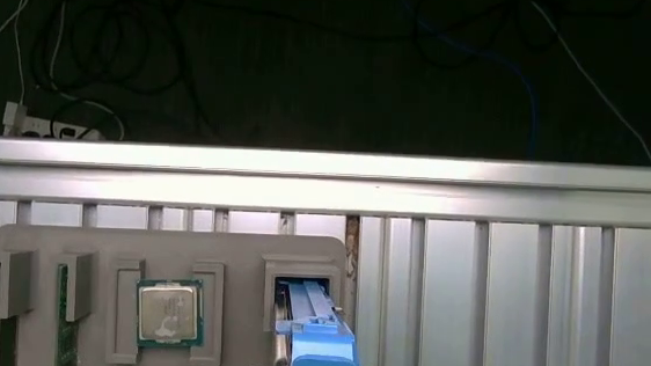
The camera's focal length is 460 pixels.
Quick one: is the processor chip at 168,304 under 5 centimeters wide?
Yes
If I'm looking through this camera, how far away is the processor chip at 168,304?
It's 257 millimeters away.
